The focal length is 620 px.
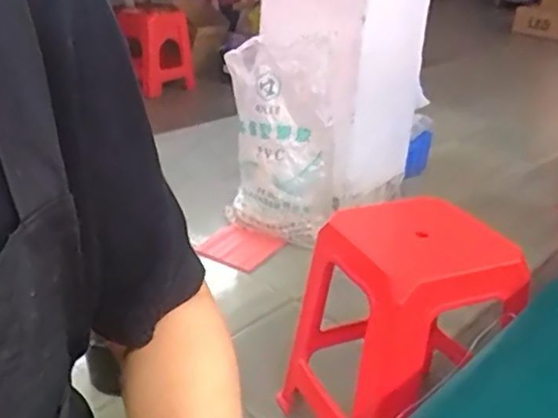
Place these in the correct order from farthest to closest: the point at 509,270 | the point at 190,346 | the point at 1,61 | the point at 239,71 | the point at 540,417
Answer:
1. the point at 239,71
2. the point at 509,270
3. the point at 540,417
4. the point at 190,346
5. the point at 1,61

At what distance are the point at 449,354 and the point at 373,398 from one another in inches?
12.24

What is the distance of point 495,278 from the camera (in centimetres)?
99.7

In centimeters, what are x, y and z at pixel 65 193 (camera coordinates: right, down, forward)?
(-9.2, -0.7, 26.3)

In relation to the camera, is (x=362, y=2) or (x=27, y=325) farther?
(x=362, y=2)

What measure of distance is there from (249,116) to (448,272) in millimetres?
1020

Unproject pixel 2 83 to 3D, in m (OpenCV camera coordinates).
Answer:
(-0.102, -0.047, 0.225)

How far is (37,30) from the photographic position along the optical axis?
0.765 feet

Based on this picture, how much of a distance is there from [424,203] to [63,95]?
95.2 cm

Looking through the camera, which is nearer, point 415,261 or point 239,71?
point 415,261

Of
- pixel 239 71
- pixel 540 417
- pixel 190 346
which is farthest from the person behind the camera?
pixel 239 71

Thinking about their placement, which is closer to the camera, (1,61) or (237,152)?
(1,61)

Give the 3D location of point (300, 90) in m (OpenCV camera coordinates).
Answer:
(0.061, -0.345, 1.795)

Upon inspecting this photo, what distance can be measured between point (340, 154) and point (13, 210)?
166.2 centimetres

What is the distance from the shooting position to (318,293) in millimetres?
1178

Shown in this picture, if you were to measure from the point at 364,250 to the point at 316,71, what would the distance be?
854 mm

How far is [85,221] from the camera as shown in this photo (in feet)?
0.90

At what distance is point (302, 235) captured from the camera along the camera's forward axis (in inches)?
73.96

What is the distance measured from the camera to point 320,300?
1194 mm

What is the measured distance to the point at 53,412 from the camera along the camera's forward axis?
0.932ft

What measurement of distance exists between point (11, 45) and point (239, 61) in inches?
66.43

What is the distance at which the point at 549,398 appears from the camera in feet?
1.29

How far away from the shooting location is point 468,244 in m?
1.04
